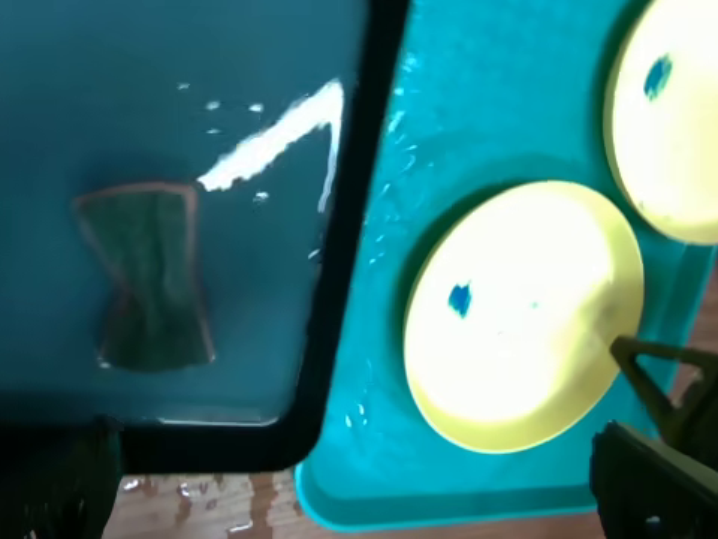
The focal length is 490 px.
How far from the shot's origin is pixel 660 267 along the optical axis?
37.1cm

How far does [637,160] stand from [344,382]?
24.6 centimetres

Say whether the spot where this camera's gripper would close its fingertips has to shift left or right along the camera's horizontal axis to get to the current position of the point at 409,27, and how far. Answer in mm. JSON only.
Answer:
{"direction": "right", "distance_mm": 29}

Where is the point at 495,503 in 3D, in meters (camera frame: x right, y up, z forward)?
(0.105, -0.180, 0.371)

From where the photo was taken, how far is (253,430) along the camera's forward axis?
0.938 ft

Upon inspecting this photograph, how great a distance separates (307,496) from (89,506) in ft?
0.793

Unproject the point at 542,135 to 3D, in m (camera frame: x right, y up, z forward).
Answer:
(0.117, 0.085, 0.310)

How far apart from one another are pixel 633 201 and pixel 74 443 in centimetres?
34.7

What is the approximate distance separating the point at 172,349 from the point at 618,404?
13.70 inches

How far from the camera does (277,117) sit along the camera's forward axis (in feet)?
0.826

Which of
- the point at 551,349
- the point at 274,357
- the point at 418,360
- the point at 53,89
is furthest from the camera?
the point at 551,349

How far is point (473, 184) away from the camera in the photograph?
30.2 centimetres

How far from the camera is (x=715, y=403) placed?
27.4 cm

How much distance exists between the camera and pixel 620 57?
30.4cm

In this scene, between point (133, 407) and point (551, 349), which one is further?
point (551, 349)

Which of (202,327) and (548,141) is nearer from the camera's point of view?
(202,327)

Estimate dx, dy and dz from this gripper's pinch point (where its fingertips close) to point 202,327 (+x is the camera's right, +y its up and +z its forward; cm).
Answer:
(-7.8, 0.5, 15.1)

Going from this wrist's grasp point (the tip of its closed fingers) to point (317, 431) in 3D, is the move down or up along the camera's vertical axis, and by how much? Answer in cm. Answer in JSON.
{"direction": "down", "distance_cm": 5.5}

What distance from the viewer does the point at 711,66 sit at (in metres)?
0.328

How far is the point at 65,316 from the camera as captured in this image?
9.47 inches

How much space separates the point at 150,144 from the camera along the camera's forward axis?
0.773 ft

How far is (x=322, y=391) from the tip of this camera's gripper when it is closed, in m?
0.177

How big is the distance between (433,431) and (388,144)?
198 millimetres

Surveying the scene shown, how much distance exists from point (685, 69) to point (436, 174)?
19.2 cm

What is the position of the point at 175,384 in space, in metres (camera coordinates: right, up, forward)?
(-0.101, -0.063, 0.267)

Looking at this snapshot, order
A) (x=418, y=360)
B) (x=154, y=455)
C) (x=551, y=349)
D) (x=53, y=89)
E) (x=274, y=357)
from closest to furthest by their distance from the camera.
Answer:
(x=53, y=89) < (x=154, y=455) < (x=274, y=357) < (x=418, y=360) < (x=551, y=349)

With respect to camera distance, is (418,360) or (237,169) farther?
(418,360)
